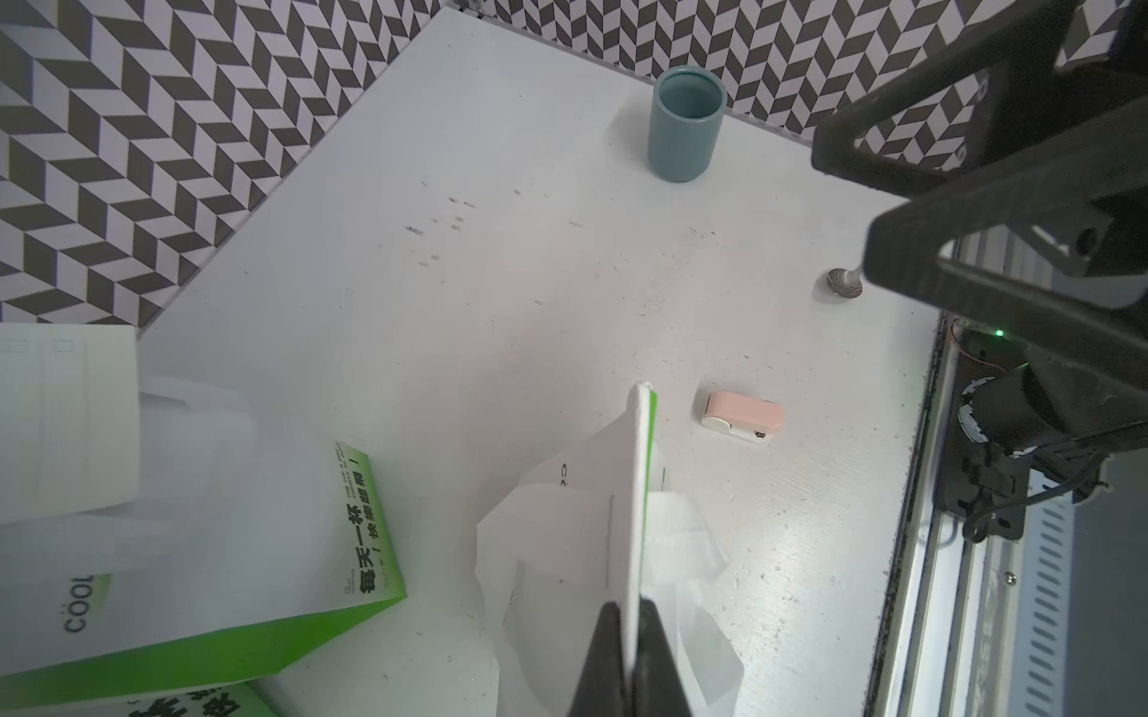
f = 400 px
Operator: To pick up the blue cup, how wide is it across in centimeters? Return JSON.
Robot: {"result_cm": 6.9}
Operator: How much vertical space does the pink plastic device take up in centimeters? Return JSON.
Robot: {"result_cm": 3.6}
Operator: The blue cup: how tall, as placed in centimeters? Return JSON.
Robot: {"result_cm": 7.3}
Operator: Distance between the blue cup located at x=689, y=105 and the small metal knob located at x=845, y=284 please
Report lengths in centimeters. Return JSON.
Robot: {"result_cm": 24.1}
